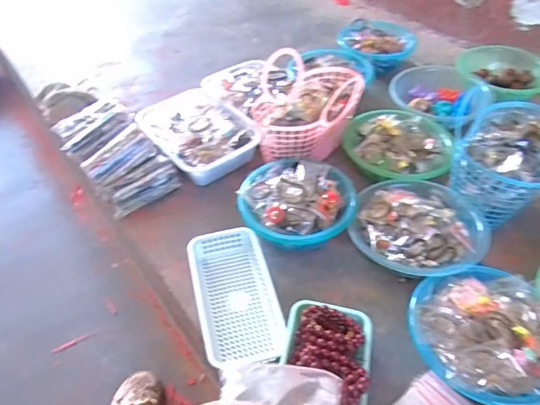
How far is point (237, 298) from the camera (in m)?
0.73
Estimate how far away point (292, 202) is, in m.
0.80
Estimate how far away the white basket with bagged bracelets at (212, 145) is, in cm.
102.2
